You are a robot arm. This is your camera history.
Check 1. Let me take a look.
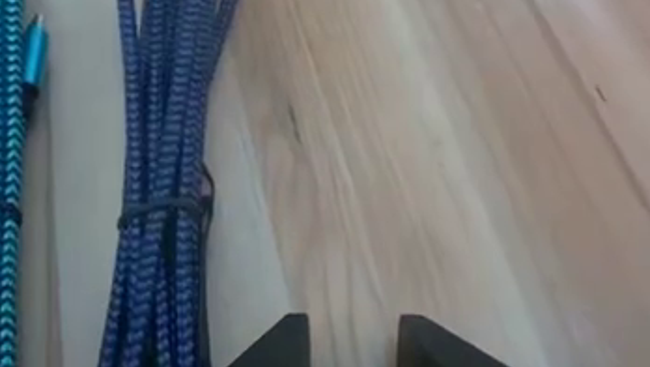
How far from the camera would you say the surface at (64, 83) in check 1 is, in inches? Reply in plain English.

I'd say 5.6in.

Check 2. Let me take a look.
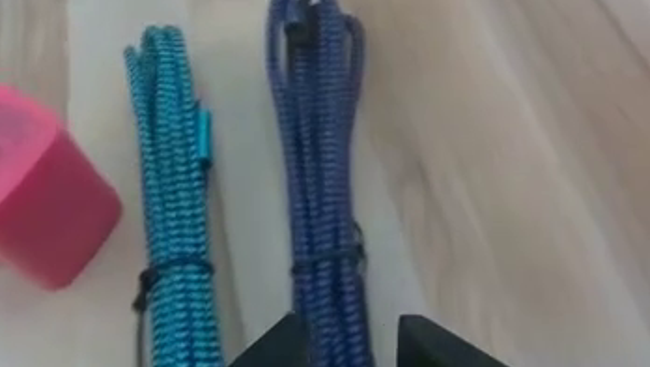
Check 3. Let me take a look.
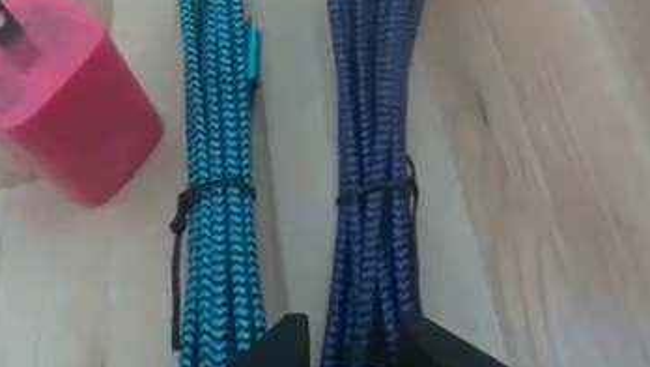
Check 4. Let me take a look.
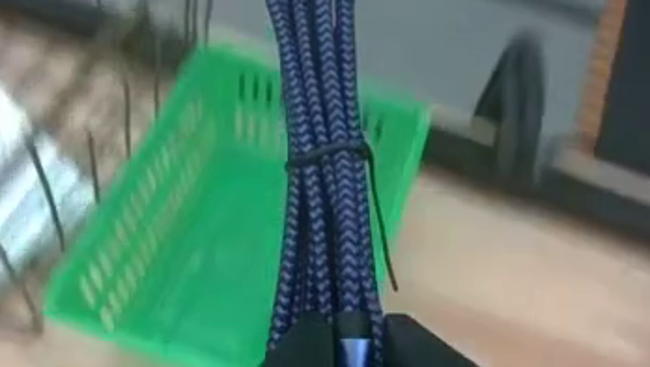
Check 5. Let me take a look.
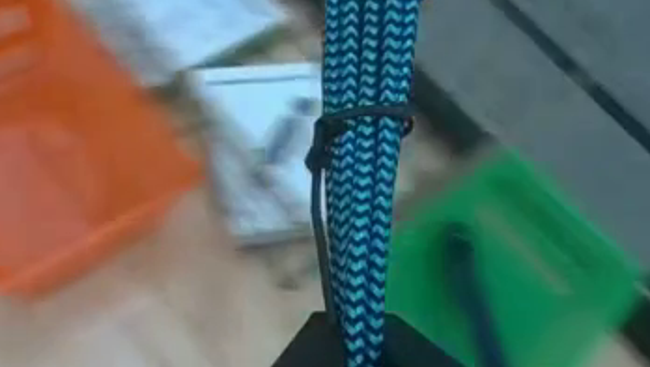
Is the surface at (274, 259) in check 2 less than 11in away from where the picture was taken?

yes

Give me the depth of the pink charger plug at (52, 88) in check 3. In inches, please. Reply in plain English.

The depth is 4.9in.

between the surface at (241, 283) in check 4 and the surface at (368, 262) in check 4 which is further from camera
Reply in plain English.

I think the surface at (241, 283) in check 4.

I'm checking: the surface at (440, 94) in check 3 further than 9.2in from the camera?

no

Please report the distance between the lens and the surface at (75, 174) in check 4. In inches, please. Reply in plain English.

I'd estimate 11.3in.

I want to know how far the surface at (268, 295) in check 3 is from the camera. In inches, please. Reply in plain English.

I'd estimate 5.4in.

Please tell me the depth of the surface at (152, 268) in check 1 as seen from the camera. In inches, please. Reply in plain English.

About 4.1in.

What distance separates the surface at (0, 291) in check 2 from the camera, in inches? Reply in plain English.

Maybe 6.2in.

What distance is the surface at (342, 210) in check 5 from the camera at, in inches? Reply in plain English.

Approximately 3.7in.

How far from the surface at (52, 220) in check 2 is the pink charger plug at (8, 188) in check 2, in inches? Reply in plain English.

Straight line: 0.6in.

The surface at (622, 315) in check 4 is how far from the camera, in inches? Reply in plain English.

About 11.8in.

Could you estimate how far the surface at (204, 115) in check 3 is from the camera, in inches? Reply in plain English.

The surface at (204, 115) in check 3 sits about 5.7in away.

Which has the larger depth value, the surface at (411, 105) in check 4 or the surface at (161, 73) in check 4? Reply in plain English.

That would be the surface at (161, 73) in check 4.

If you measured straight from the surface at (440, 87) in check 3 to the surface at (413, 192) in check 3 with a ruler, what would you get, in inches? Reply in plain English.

That's roughly 1.3in.

